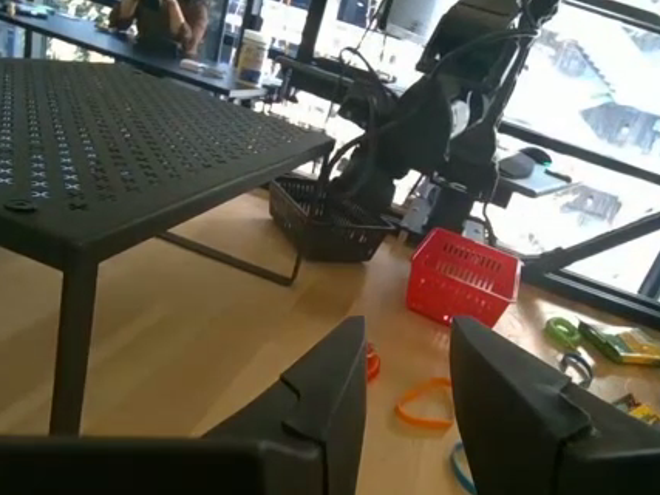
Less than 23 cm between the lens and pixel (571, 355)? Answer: No
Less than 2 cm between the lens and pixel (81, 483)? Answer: No
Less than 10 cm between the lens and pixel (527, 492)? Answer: Yes
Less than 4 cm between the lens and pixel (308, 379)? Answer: No
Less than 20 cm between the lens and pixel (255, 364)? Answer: No
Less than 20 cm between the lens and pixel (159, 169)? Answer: No
